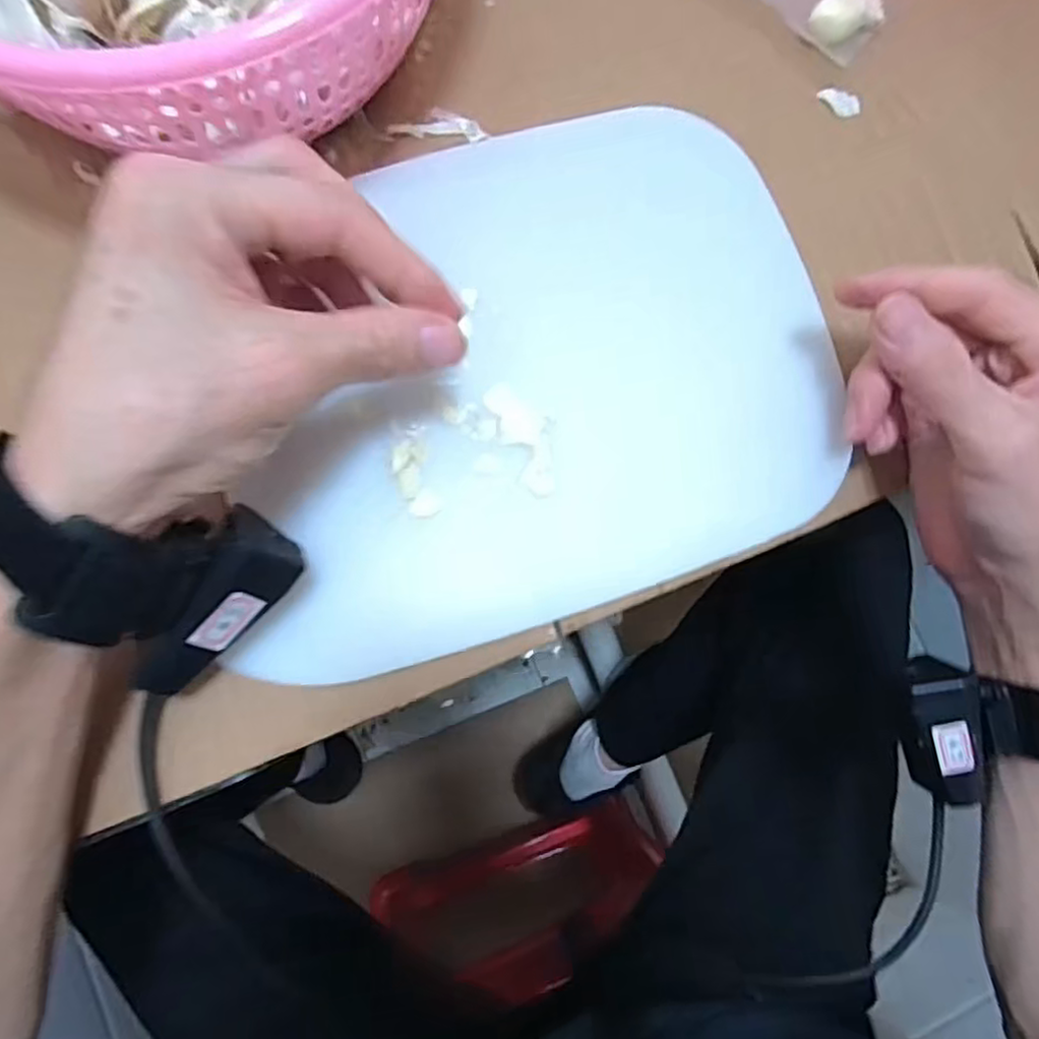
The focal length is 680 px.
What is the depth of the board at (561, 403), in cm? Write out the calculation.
Edges: (240, 498), (827, 320)
Actual size ≈ 26.7 cm
Size in the image = √((827 − 240)² + (498 − 320)²) = 613 px
Distance = focal length × actual size / size in the image = 680 × 26.7 / 613 = 29.6 cm
